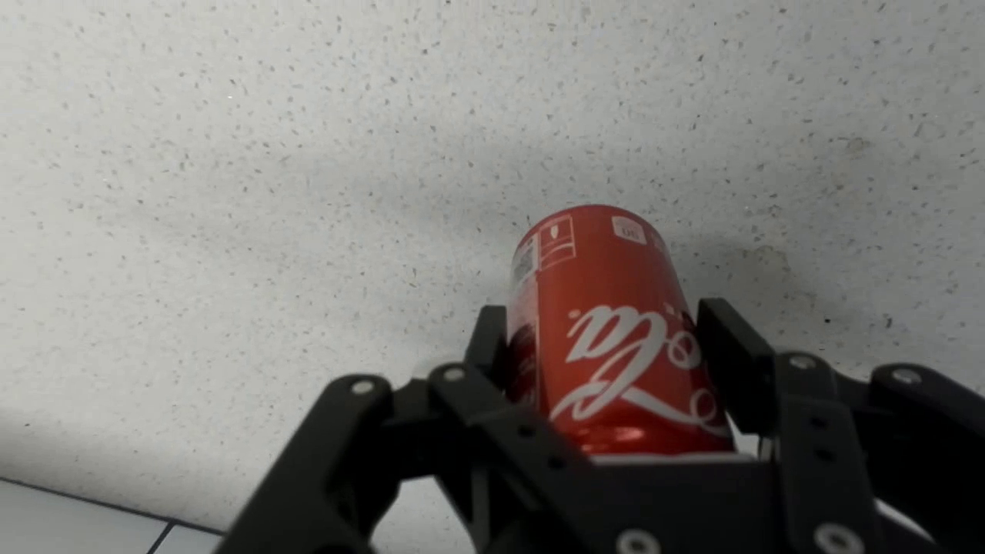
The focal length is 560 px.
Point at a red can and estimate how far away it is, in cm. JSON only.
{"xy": [610, 375], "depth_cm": 12.8}
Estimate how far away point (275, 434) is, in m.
0.39
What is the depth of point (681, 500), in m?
0.09
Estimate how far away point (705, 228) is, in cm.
27.7
